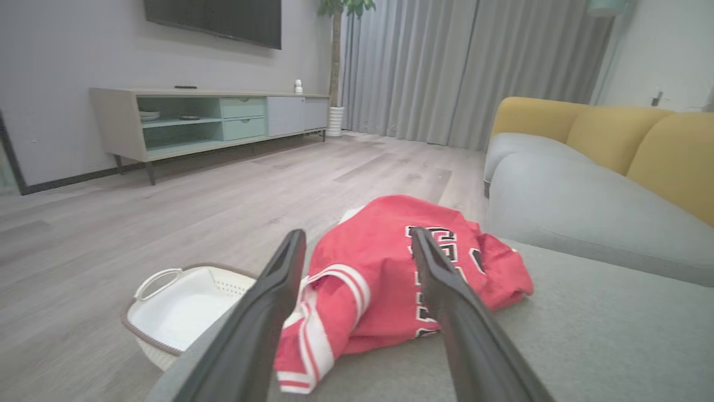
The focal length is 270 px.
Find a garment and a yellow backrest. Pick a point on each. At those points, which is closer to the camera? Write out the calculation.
Garment: pixel (360, 313), depth ≈ 23.0 cm
Yellow backrest: pixel (611, 127), depth ≈ 157.7 cm
Depths: 23.0 < 157.7
Closer: garment
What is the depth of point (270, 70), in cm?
263.6
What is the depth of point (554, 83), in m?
3.039
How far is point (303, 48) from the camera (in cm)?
298.7
